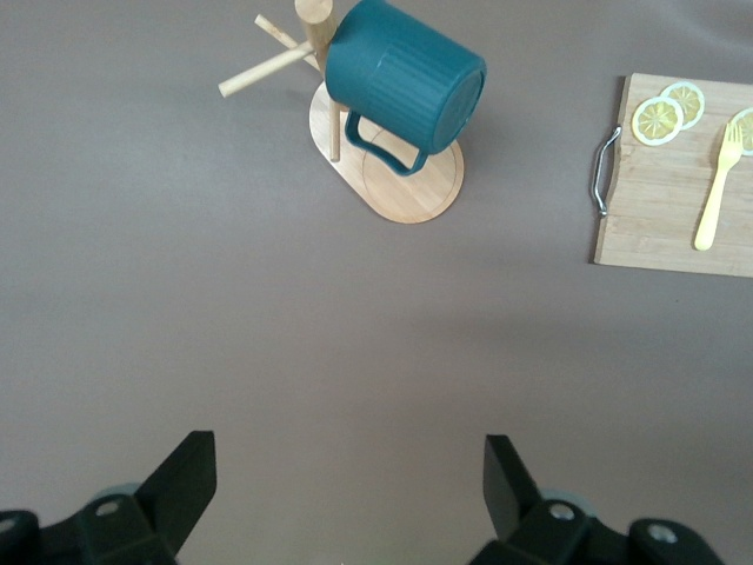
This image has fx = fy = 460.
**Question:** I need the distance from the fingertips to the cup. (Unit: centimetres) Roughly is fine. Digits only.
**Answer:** 26

